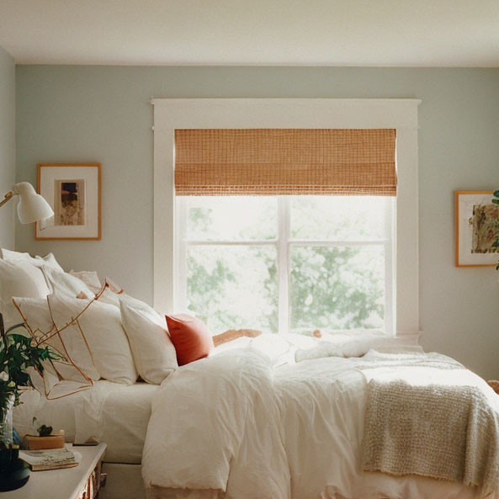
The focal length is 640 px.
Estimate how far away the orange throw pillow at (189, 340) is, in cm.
331.2
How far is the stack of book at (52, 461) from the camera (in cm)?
234.0
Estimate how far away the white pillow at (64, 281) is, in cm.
354.9
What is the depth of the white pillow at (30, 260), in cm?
356.8
